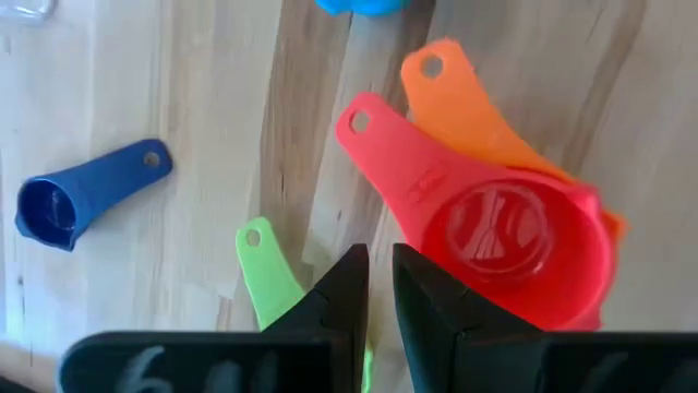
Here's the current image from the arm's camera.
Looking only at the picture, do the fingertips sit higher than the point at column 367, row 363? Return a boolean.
true
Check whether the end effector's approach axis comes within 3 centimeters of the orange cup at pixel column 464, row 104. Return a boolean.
false
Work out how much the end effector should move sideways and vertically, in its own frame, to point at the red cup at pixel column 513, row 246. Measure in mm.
right 77, down 33
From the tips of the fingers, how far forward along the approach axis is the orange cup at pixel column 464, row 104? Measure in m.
0.060
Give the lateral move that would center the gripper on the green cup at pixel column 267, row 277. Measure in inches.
left 2.4
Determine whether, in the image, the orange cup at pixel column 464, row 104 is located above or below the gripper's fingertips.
above
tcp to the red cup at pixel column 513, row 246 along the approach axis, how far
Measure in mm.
75
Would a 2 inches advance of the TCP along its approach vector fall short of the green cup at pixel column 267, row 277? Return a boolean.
true
